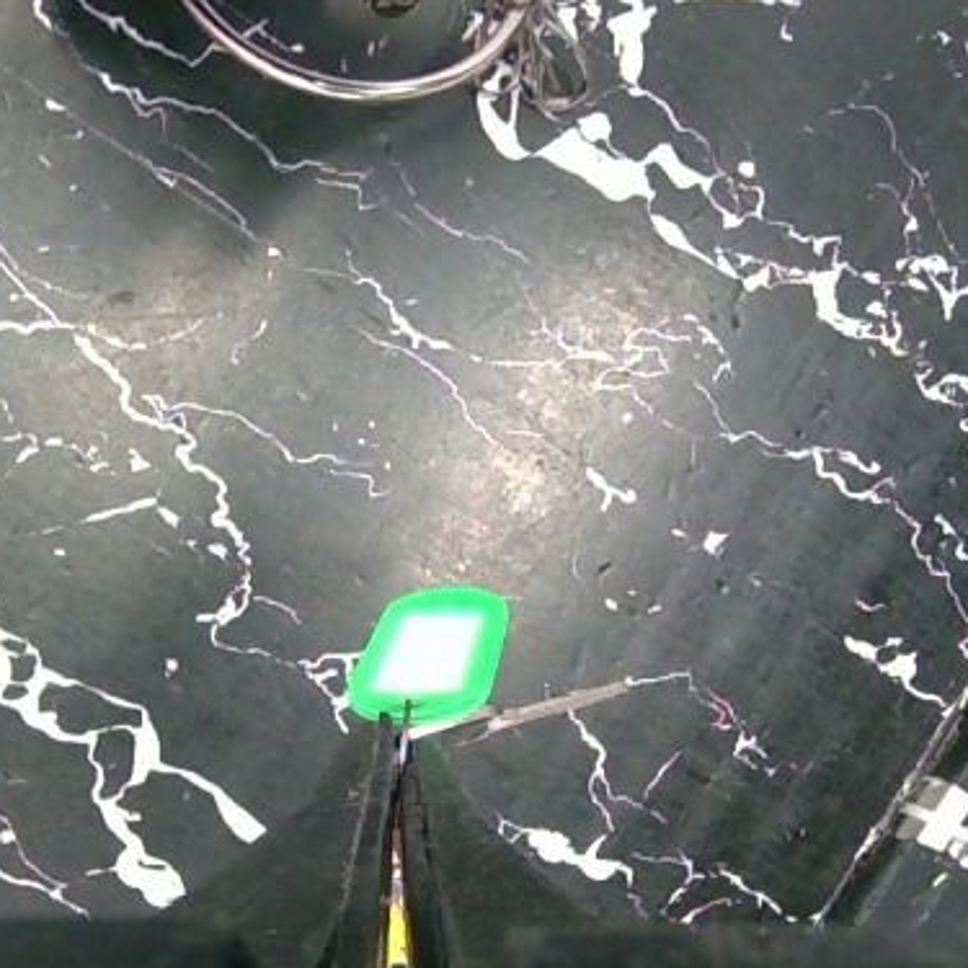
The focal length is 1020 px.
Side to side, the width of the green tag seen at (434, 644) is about 1.9 cm.
